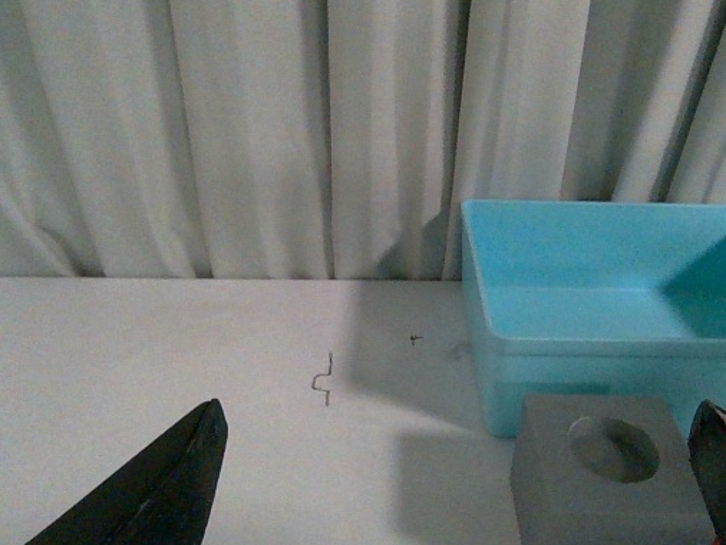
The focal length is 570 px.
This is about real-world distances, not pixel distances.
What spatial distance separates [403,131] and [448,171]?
6.2 centimetres

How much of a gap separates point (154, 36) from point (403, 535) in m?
0.460

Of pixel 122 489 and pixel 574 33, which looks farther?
pixel 574 33

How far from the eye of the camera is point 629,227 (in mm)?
577

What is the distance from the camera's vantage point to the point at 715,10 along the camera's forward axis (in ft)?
1.618

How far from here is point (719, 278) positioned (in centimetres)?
60.0

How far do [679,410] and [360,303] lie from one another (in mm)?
317

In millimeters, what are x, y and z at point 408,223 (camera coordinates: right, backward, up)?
(48, -603, 52)

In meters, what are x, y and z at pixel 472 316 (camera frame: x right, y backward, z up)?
(0.096, -0.495, -0.038)

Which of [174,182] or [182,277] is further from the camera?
[182,277]

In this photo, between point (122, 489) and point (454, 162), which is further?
point (454, 162)

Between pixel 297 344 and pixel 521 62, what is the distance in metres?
0.325

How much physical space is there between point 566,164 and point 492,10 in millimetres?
175

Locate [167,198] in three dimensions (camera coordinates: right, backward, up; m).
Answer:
(-0.202, -0.604, 0.076)

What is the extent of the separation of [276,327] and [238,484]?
0.619 feet

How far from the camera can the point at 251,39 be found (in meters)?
0.505

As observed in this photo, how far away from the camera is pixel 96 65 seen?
1.710 feet

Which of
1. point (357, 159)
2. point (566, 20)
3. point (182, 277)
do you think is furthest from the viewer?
point (182, 277)

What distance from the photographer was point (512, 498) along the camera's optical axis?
1.264 feet

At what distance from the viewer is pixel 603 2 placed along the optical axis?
0.490 m

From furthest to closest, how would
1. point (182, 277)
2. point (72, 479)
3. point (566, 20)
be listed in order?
point (182, 277) → point (566, 20) → point (72, 479)

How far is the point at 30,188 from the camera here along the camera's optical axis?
24.08 inches

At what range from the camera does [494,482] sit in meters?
0.402
